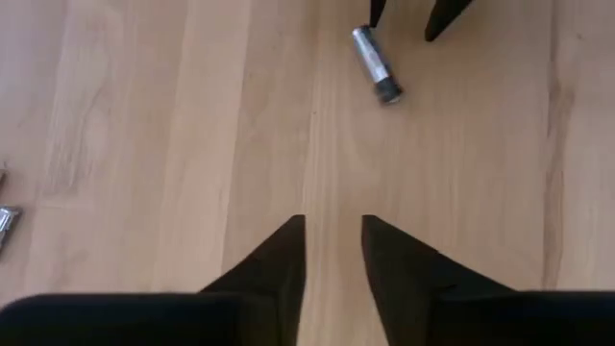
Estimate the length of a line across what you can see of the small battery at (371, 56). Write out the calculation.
Actual span ≈ 5.4 cm
Edges: (357, 28), (394, 102)
Span in the image = sqrt((394 - 357)^2 + (102 - 28)^2) = 83 px
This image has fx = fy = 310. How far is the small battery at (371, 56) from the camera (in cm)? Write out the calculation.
Distance = focal length * actual span / span in the image = 310 * 5.4 / 83 = 20.2 cm
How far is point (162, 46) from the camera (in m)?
0.22
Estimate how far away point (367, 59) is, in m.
0.20
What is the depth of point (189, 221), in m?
0.21
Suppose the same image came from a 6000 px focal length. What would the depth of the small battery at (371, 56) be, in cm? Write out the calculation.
Distance = focal length * actual span / span in the image = 6000 * 5.4 / 83 = 390.4 cm
